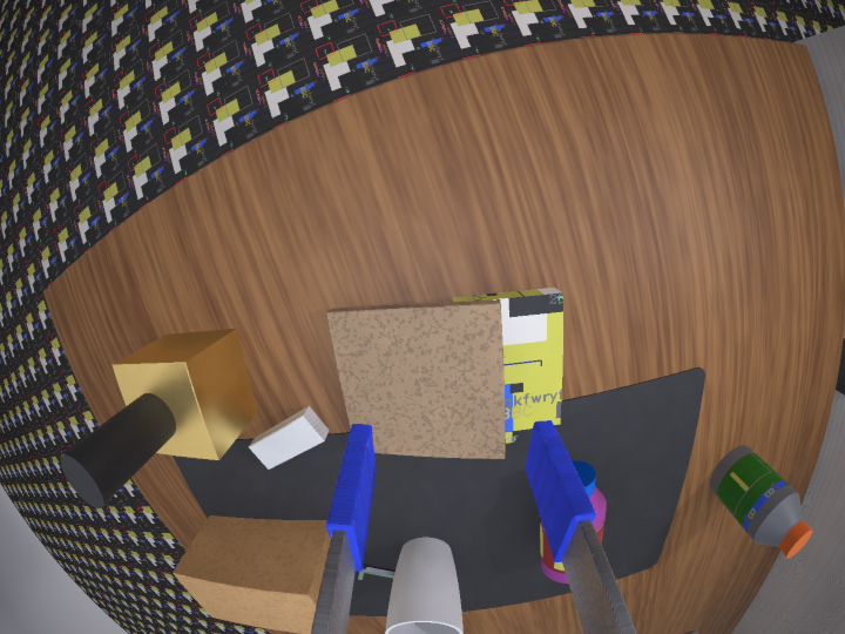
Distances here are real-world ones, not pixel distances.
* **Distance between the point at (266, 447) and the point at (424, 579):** 6 inches
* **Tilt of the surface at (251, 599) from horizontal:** 0 degrees
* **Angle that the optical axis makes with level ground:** 74 degrees
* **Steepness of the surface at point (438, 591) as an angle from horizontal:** 88 degrees
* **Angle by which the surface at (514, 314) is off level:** 0 degrees
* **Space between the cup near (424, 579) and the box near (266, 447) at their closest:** 5 inches
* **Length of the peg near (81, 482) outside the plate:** 3 inches
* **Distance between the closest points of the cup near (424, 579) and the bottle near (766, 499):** 10 inches
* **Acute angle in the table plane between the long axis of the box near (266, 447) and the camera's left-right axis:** 33 degrees
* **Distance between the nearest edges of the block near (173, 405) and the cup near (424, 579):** 6 inches
